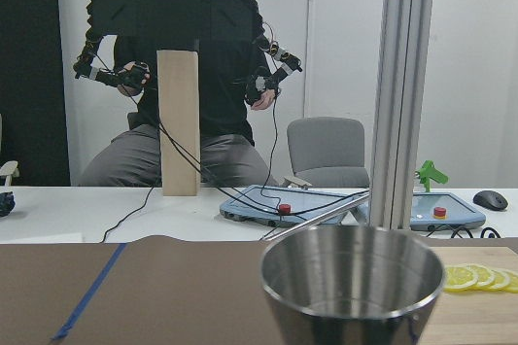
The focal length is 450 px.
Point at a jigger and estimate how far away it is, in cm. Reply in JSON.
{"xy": [363, 275], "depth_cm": 21.4}
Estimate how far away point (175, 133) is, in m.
1.24
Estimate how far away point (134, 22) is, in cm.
115.1
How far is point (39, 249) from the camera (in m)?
0.64
